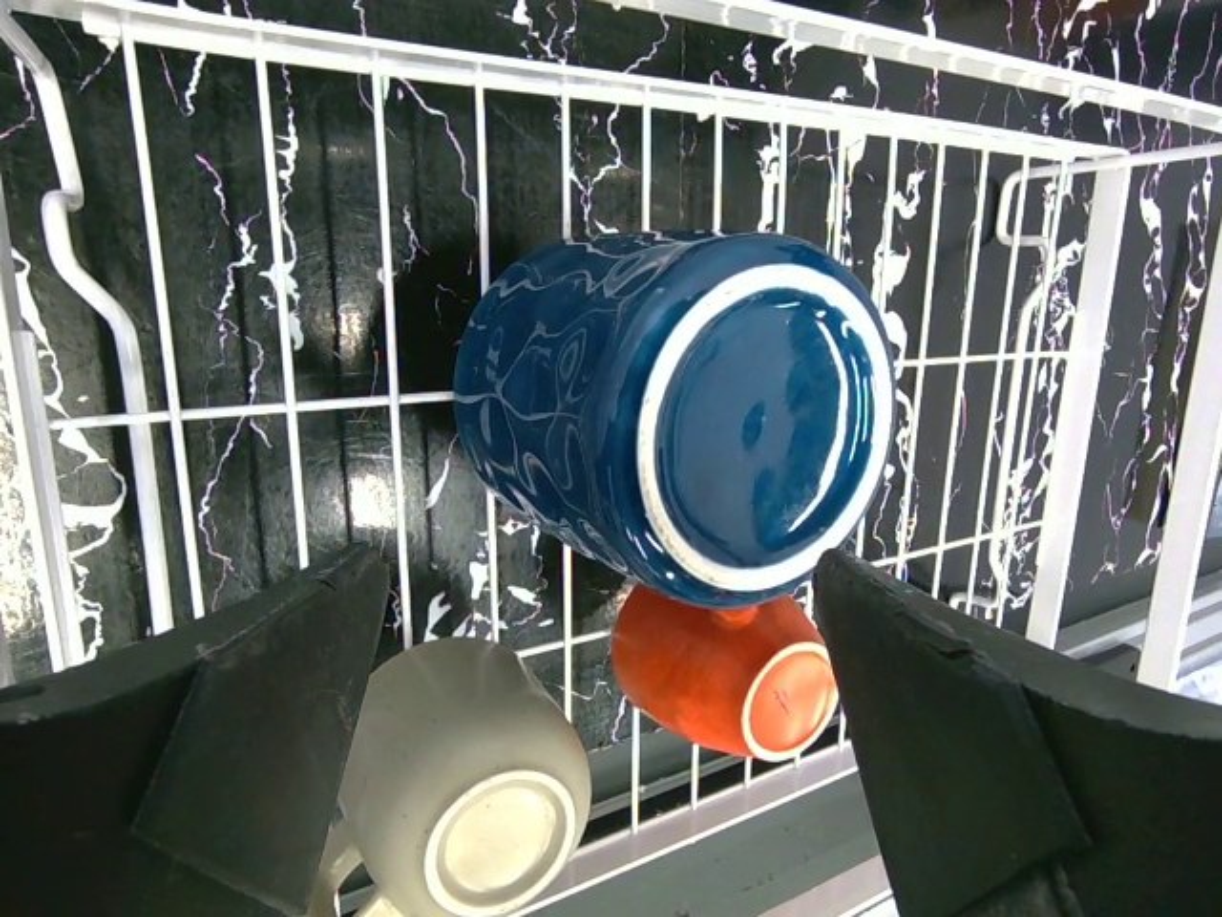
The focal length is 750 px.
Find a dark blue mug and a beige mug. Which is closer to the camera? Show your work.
Dark blue mug: pixel (676, 396), depth ≈ 14.5 cm
Beige mug: pixel (464, 791), depth ≈ 17.5 cm
Compare the depths: 14.5 < 17.5
Answer: dark blue mug
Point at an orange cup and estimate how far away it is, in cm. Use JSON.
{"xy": [739, 679], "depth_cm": 21.4}
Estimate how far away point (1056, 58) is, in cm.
37.1
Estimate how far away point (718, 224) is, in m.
0.29
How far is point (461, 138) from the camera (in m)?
0.24
